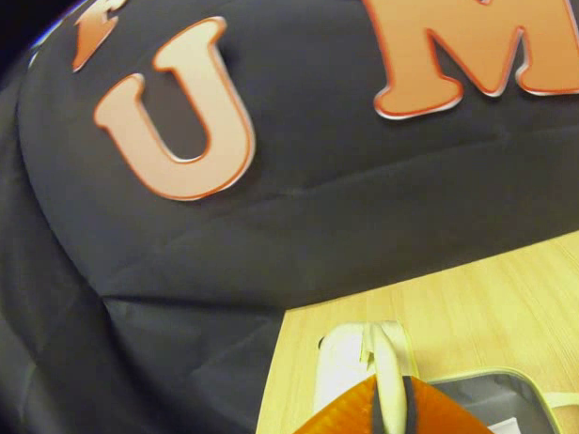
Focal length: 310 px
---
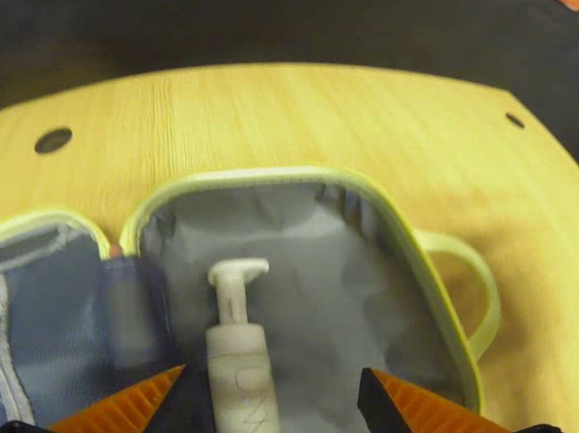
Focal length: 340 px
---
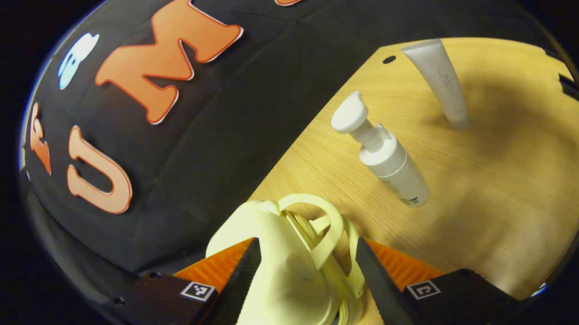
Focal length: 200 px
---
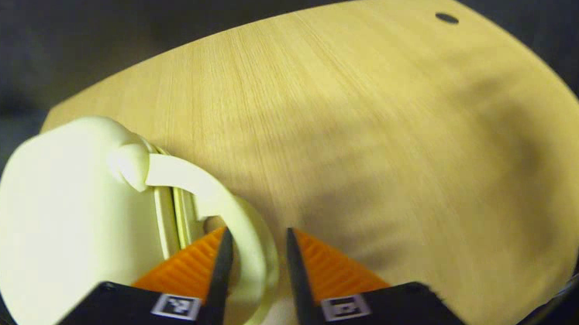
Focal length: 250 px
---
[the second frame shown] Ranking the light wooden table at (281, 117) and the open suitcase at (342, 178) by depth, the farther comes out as the light wooden table.
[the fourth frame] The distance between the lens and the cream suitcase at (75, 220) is 11.1 cm.
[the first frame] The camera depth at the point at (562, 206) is 41.4 cm.
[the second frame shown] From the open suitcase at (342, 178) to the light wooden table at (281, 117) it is 20.1 cm.
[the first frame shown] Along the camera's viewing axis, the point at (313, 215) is 53.9 cm out.
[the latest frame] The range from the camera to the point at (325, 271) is 9.9 cm.
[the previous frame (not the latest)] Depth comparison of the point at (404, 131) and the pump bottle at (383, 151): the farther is the point at (404, 131).
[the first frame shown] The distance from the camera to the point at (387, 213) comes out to 51.0 cm.
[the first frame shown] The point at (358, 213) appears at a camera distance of 52.0 cm.
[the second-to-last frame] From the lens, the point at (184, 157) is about 55.2 cm away.
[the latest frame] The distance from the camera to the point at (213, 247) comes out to 11.5 cm.
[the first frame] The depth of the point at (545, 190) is 40.6 cm.
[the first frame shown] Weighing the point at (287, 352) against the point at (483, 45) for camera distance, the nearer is the point at (483, 45).
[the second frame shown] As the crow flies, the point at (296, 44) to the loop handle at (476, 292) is 48.5 cm.
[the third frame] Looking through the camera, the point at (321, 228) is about 29.8 cm away.
